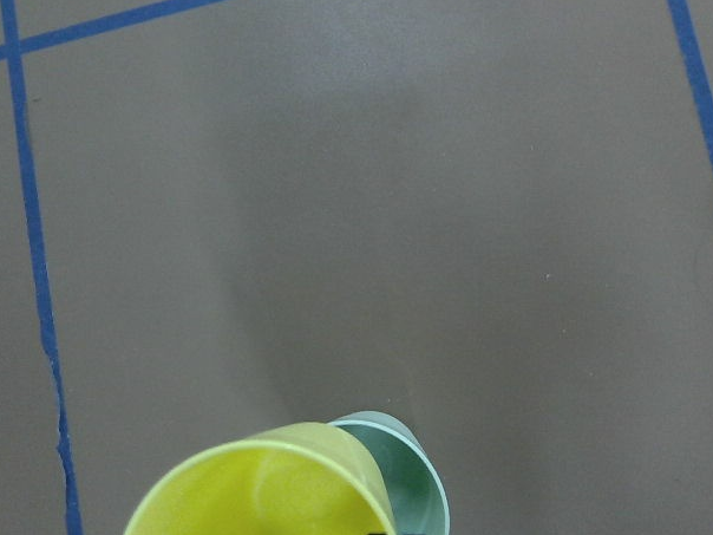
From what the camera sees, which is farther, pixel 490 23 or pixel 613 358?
pixel 490 23

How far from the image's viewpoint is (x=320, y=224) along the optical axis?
0.326 meters

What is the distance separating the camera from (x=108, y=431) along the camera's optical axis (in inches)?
12.96

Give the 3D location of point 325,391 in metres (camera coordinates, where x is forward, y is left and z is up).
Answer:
(0.318, 0.018, -0.073)

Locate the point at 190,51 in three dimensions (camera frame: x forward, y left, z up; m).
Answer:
(0.343, 0.105, 0.136)

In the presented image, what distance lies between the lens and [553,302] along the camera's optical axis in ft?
1.015

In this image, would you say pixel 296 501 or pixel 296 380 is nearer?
pixel 296 501

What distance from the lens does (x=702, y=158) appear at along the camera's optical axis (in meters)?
0.307

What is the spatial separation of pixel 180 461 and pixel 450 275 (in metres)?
0.195

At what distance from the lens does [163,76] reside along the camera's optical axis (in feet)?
1.127

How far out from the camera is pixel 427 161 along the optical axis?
12.73 inches

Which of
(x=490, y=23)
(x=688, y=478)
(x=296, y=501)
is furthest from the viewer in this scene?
(x=490, y=23)

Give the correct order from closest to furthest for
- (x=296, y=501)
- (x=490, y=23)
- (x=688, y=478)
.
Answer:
(x=296, y=501) < (x=688, y=478) < (x=490, y=23)

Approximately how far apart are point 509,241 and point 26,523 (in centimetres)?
33.8

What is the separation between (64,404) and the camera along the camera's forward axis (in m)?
0.332

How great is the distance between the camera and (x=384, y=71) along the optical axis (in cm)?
33.0

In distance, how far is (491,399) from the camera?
30.9 centimetres

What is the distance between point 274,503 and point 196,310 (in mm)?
150

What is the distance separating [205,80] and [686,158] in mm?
287

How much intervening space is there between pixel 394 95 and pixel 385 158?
39mm

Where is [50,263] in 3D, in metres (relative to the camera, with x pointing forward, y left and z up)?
(0.341, 0.193, 0.002)

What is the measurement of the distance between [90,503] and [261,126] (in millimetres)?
252
